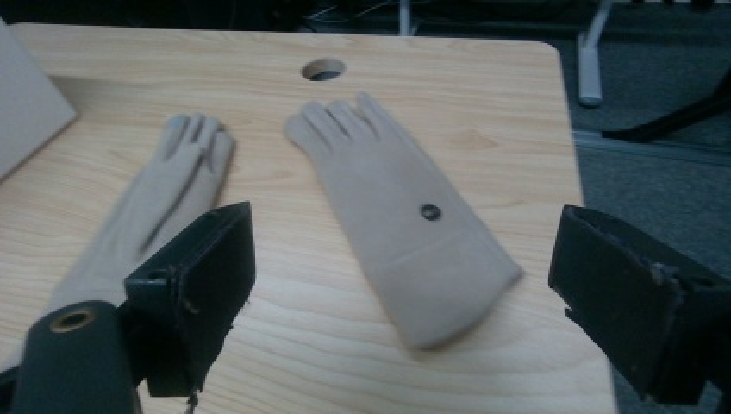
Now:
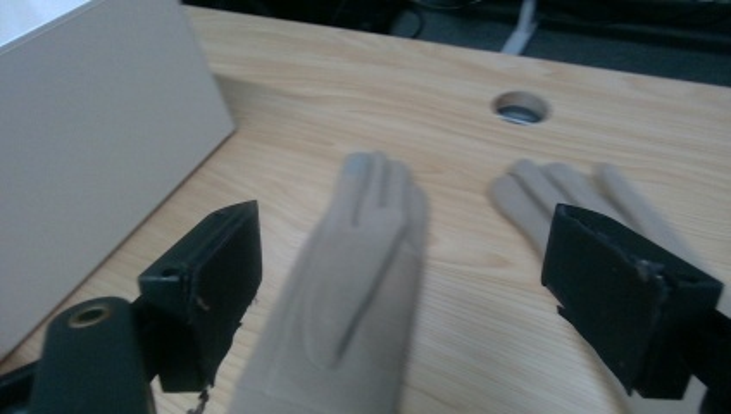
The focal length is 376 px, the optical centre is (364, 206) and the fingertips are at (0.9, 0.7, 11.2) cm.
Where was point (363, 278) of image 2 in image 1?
[166, 196]
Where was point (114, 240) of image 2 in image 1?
out of view
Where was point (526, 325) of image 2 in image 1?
[298, 209]
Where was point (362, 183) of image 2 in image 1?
[179, 135]
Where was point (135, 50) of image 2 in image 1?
out of view
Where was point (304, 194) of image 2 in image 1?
[135, 154]
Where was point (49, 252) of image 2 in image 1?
out of view
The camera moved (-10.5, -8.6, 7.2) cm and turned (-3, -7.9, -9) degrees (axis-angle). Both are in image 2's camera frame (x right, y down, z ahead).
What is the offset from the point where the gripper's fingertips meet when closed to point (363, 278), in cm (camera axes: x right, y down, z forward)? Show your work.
Match in image 1: (166, 196)
Lens distortion: small
With the camera's turn undone = (166, 196) rotated by (3, 7.9, 9) degrees = (232, 152)
Disparity in x = 232 − 363 = -131 px
Pixels from centre = 232 − 364 = -132 px
Depth = (focal length × move right − pixels from centre × move ahead) / disparity = (376 × (-10.5) − (-132) × 7.2) / (-131) = (-3948 − (-950.4)) / (-131) = -2997.6 / (-131) = 22.9 cm
Right of the camera = (x − centre x) × depth / focal length = (363 − 364) × 22.9 / 376 = -0.1 cm
Down from the camera = (y − centre y) × depth / focal length = (278 − 206) × 22.9 / 376 = 4.4 cm
From the fingertips = (right, down, depth) − fingertips = (-0.1, 4.4, 22.9) − (0.9, 0.7, 11.2) = (-1.0, 3.7, 11.7) cm
Would the fingertips close on that exact spot? no
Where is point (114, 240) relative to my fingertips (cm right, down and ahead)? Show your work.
Match in image 1: out of view, so can't triangulate
Estimated depth ≈ 27.3 cm
Right of the camera ≈ -18.3 cm
Down from the camera ≈ 2.5 cm
From the fingertips = (right, down, depth) − fingertips = (-18.3, 2.5, 27.3) − (0.9, 0.7, 11.2) = (-19.2, 1.8, 16.1) cm
Would the fingertips close on that exact spot? no
